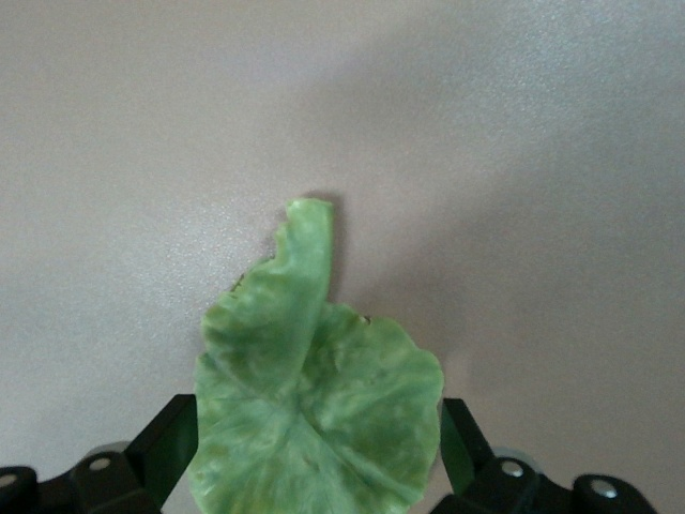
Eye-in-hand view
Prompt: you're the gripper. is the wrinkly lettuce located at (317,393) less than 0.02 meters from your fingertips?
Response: yes

